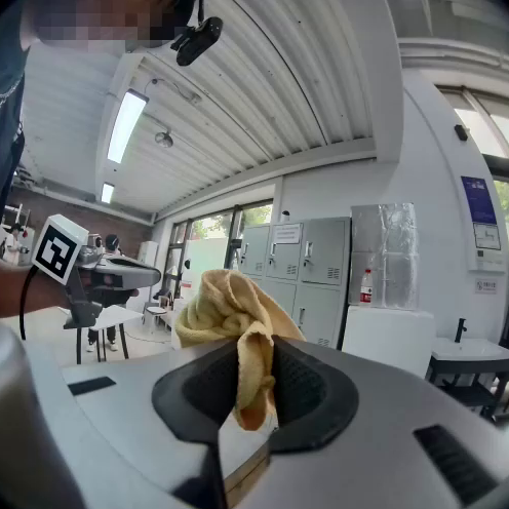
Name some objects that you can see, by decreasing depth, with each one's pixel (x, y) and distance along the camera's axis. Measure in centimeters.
1. grey metal locker: [255, 240], 136.3 cm
2. grey metal locker: [282, 260], 116.4 cm
3. grey metal locker: [283, 294], 110.6 cm
4. grey metal locker: [322, 261], 97.8 cm
5. grey metal locker: [316, 310], 94.6 cm
6. clear plastic-wrapped stack: [384, 236], 83.1 cm
7. red-capped plastic bottle: [366, 281], 81.5 cm

